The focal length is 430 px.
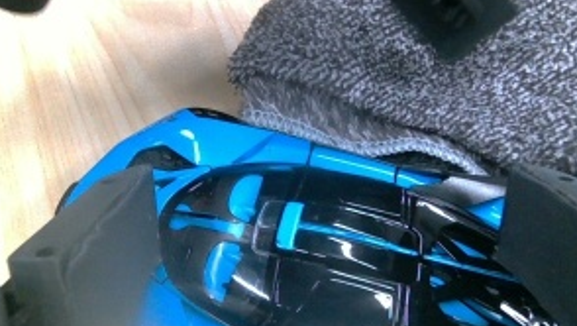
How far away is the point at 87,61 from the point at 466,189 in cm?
14.1

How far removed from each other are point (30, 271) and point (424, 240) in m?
0.076

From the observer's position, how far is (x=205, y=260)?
10.0 cm

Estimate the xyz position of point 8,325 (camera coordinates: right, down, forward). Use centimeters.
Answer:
(-3.6, 2.1, 5.5)

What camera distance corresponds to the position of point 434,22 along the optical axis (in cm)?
10.7

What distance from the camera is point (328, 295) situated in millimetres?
90

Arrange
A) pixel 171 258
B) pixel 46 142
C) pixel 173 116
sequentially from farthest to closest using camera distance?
pixel 46 142 > pixel 173 116 > pixel 171 258

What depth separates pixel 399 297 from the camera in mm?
89

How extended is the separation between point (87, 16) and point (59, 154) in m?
0.068

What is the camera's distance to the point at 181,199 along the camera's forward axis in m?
0.109

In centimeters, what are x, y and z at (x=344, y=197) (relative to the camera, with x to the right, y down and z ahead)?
(1.3, 0.8, 10.3)

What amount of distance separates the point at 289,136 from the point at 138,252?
5.6cm

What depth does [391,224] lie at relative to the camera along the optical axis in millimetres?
96

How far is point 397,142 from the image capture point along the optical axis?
12.9 centimetres

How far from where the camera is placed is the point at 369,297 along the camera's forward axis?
0.089 m

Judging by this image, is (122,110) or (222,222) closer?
(222,222)

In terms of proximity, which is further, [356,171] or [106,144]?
[106,144]
